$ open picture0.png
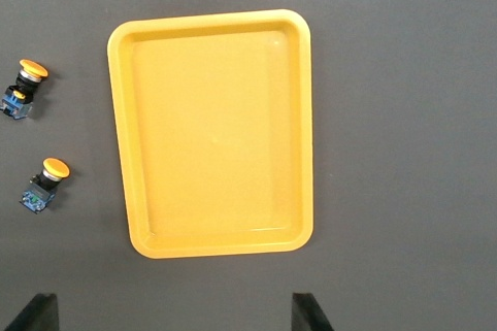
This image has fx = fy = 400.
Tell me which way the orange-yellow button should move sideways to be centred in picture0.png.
right
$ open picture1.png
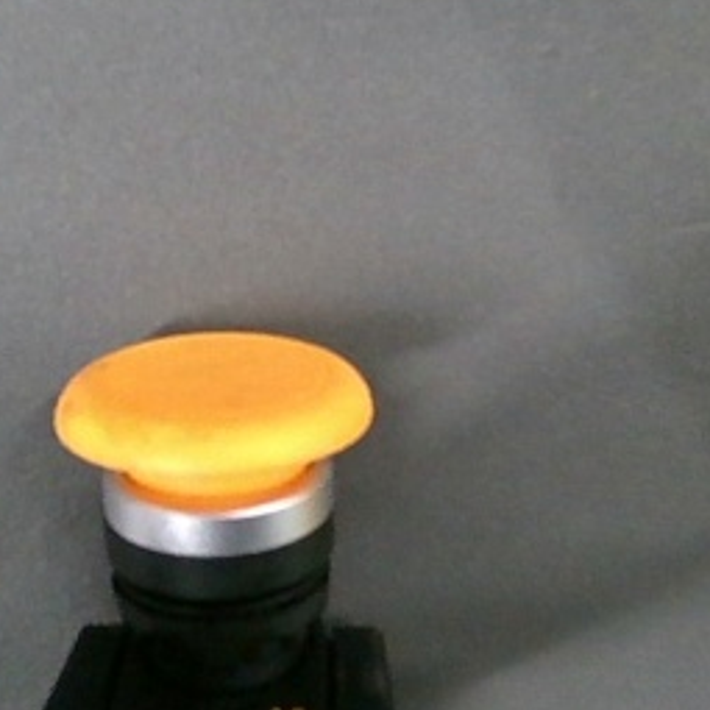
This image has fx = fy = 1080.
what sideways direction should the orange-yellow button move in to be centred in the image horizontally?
right
